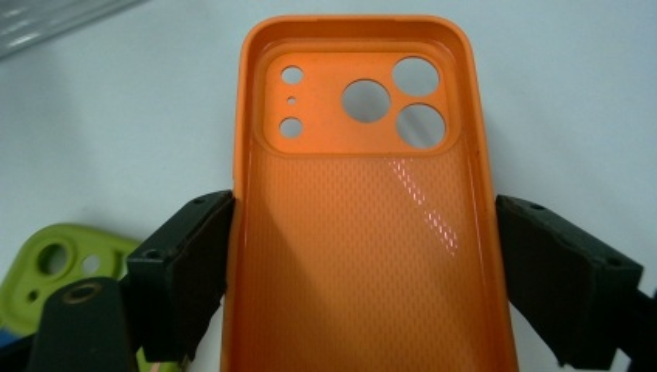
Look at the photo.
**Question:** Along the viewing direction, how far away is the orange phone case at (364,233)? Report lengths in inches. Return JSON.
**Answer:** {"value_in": 3.5}

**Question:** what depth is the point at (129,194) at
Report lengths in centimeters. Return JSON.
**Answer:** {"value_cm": 14.8}

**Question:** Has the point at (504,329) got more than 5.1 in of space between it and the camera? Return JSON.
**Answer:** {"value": false}

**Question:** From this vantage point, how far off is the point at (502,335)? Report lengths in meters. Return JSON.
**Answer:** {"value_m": 0.078}

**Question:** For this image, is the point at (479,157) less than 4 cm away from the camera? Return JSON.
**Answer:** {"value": false}

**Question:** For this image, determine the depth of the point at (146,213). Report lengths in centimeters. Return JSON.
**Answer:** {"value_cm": 14.5}

